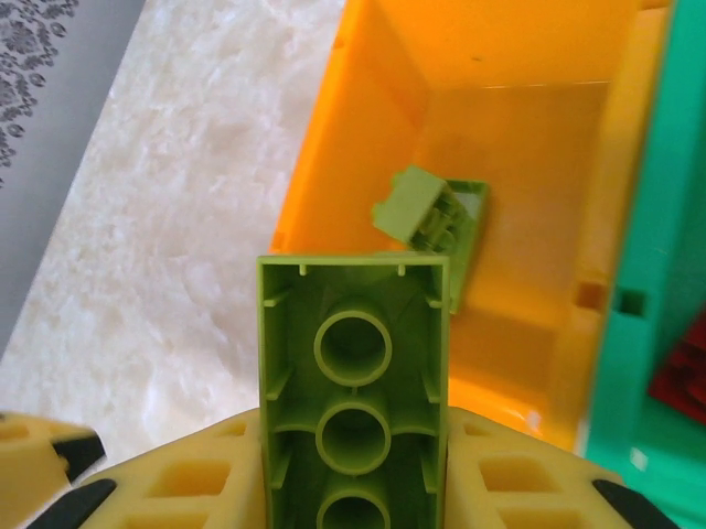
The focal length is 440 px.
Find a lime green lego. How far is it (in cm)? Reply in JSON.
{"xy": [354, 327], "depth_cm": 8.4}
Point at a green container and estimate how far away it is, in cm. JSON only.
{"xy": [643, 440], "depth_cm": 12.7}
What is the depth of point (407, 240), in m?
0.182
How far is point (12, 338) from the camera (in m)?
0.445
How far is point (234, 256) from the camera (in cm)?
30.2
